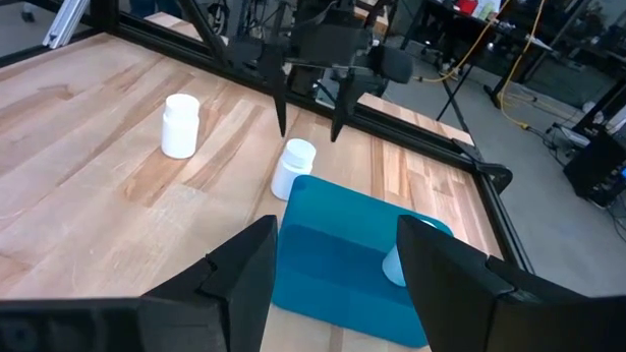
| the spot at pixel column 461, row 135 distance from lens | 74.0 cm. |
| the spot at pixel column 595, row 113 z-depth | 352.5 cm. |
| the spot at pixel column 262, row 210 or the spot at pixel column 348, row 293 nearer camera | The spot at pixel column 348, row 293. |
